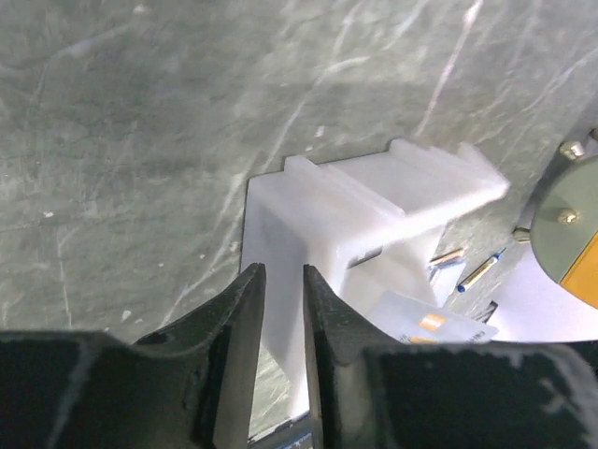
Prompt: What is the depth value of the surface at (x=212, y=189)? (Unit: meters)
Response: 0.184

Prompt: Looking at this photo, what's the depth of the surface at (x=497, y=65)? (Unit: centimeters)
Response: 29.3

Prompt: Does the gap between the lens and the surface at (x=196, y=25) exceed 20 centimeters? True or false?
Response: False

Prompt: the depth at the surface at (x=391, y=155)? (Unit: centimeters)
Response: 24.6

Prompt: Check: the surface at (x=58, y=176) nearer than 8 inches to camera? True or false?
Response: True

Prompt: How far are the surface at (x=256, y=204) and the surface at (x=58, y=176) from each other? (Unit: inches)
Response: 3.5

